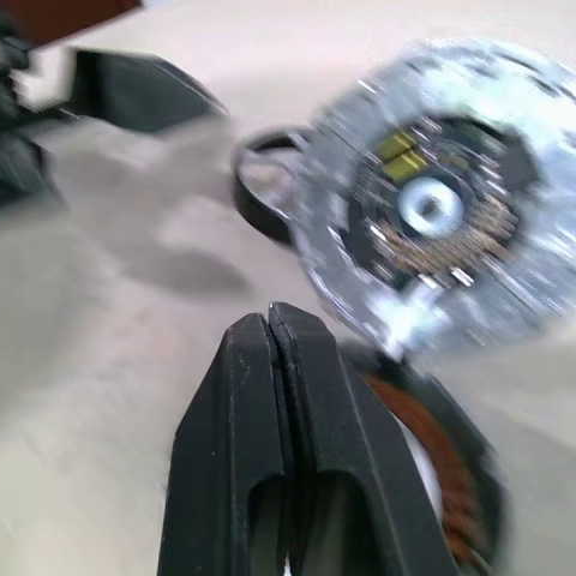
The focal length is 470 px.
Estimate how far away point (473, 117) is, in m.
0.12
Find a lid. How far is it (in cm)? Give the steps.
Position in the image: (448, 204)
Opposite edges: (450, 42), (450, 352)
Apparent span = 352 - 42 = 310 px
Real span ≈ 8.3 cm
Distance from the camera = focal length * real span / apparent span = 470 * 8.3 / 310 = 12.6 cm
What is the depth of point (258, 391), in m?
0.07
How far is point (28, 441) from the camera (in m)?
0.20
